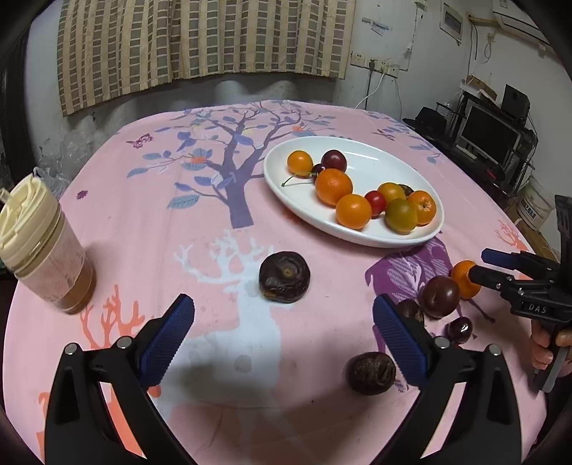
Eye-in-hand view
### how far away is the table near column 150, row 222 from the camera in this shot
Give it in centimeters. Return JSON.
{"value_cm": 22.6}

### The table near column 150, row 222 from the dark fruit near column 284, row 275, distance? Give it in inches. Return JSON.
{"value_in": 6.8}

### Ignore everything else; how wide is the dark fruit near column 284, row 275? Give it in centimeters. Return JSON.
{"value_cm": 4.2}

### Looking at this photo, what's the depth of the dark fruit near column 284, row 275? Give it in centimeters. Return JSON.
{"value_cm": 17.5}

